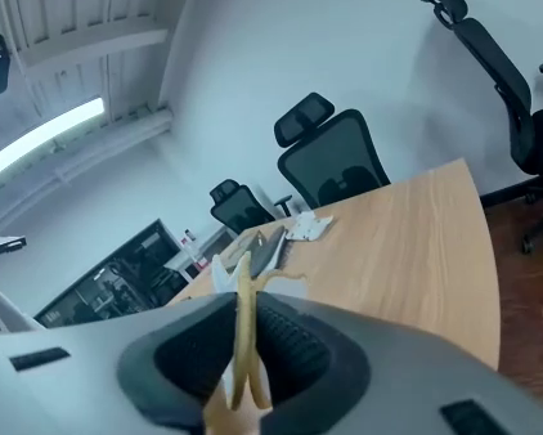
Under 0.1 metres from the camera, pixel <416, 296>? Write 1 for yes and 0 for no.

0

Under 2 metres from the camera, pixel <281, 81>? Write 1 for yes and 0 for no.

1

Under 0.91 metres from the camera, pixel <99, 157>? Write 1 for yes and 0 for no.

0

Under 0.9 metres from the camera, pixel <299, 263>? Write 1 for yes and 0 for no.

1

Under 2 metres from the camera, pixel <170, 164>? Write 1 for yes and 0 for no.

0

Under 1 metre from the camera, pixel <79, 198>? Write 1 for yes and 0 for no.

0

